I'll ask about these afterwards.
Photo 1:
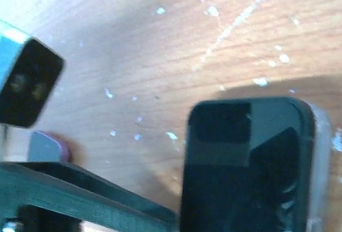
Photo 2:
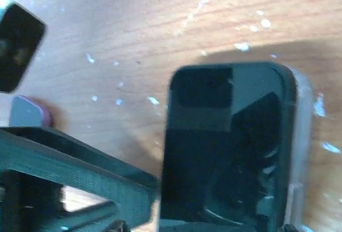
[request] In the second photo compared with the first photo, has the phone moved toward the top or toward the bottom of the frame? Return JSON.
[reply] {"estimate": "toward the top"}
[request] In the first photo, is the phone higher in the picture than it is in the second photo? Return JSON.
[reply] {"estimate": "no"}
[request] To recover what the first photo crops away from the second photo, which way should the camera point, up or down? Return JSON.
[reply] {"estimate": "down"}
